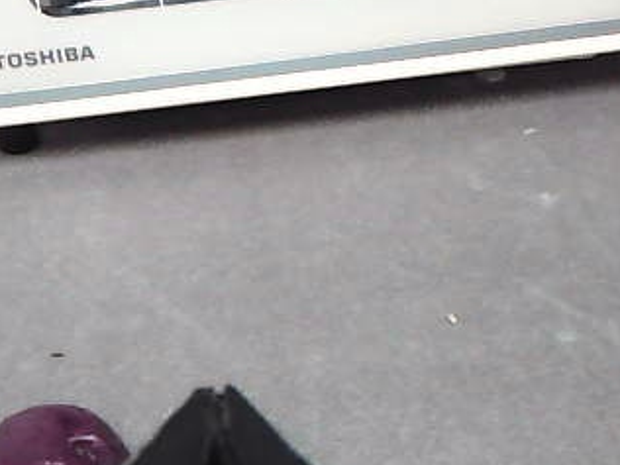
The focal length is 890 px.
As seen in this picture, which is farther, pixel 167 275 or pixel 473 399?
pixel 167 275

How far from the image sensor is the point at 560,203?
0.36 metres

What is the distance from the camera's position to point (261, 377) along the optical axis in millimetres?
286

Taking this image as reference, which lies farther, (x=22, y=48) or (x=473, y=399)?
(x=22, y=48)

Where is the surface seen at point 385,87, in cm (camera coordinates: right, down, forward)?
(3.7, -7.1, 44.5)

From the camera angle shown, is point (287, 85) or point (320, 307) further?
point (287, 85)

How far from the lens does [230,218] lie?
1.175 feet

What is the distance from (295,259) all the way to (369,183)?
60 mm

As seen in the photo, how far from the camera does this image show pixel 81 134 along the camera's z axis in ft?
1.37

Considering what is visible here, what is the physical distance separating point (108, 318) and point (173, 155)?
11.1cm

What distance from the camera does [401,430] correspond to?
268mm

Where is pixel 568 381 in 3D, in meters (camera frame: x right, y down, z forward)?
(0.078, 0.046, 0.284)

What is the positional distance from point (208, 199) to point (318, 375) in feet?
0.37

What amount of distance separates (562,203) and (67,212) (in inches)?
7.83

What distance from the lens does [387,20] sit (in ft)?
1.25

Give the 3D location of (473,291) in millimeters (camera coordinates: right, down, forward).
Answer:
(57, 21, 319)

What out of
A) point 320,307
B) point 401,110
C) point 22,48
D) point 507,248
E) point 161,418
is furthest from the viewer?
point 401,110

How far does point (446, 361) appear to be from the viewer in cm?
29.1

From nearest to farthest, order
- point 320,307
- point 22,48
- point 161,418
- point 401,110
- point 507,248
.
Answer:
point 161,418, point 320,307, point 507,248, point 22,48, point 401,110

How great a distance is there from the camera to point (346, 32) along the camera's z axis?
0.38 m

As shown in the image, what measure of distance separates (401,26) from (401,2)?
0.034 ft

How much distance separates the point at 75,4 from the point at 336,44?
0.11 m

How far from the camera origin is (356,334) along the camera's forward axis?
302mm
